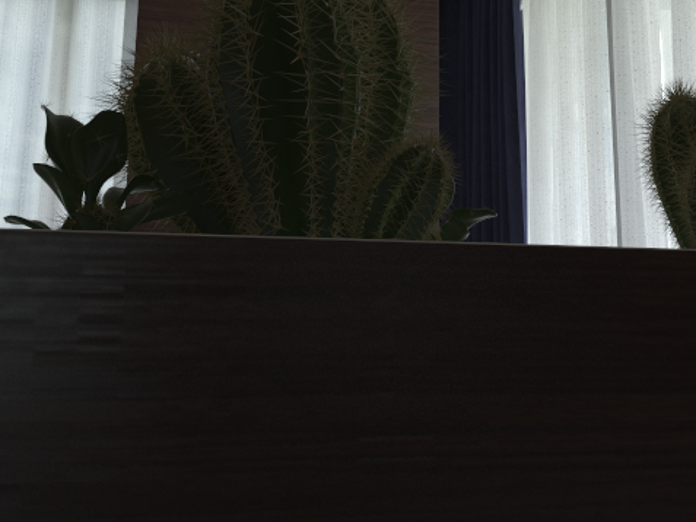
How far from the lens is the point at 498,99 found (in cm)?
471

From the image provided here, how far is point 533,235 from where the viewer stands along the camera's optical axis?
4.51m

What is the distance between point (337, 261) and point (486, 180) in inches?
169

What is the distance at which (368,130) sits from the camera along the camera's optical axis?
0.67 meters

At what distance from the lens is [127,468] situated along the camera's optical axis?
543mm

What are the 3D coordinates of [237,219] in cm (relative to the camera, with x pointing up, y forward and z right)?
(2, 65, -5)

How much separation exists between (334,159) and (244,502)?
0.52 feet

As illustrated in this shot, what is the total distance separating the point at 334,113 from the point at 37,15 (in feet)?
14.7

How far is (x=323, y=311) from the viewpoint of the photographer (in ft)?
1.86

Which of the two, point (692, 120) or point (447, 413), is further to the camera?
point (692, 120)

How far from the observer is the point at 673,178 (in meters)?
0.74

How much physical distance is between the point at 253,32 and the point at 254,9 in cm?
2

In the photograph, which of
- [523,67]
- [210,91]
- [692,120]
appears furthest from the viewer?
[523,67]

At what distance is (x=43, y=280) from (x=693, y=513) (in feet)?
1.00

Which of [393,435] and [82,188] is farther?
[82,188]

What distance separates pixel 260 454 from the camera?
0.55m

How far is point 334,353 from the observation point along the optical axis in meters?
0.57

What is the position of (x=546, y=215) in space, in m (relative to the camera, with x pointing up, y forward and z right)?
(0.15, 4.51, 0.69)

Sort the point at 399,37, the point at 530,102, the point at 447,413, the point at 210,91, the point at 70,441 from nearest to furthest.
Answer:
the point at 70,441
the point at 447,413
the point at 210,91
the point at 399,37
the point at 530,102

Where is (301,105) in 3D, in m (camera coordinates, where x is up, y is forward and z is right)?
(0.07, 0.60, -0.02)

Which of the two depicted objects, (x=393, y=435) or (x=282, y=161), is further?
(x=282, y=161)

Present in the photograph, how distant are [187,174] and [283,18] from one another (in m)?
0.10

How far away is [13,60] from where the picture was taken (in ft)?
16.0
